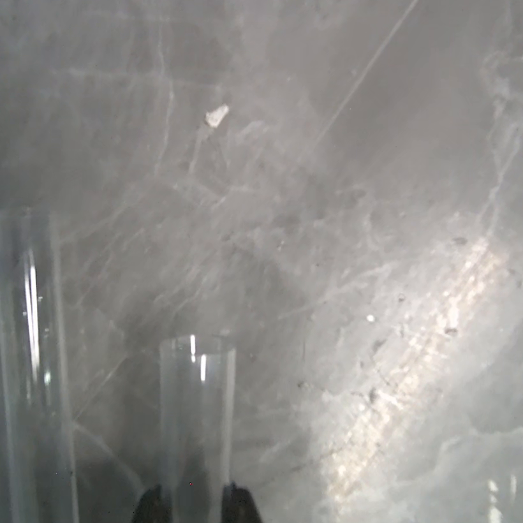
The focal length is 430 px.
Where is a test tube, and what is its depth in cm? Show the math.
Location: (43, 509)
Endpoints: (7, 432), (70, 427)
Apparent size = √((70 - 7)² + (432 - 427)²) = 63 px
Real size ≈ 1.6 cm
Depth = focal length × real size / apparent size = 430 × 1.6 / 63 = 10.9 cm
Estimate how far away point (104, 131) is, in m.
0.109
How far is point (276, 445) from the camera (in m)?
0.107
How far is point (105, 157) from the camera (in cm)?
10.9
